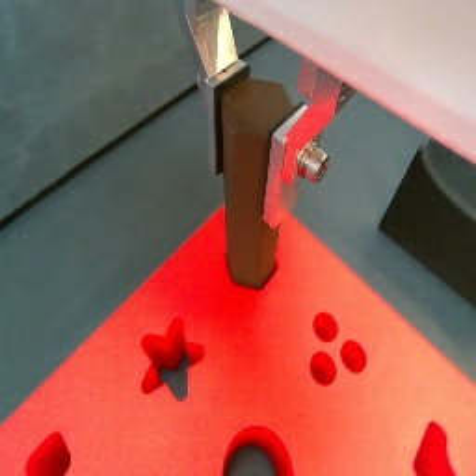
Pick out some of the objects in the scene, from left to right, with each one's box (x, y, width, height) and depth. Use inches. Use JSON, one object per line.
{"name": "red board with holes", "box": [0, 210, 476, 266], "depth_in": 7.1}
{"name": "black plastic part", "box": [379, 141, 97, 164], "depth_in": 9.1}

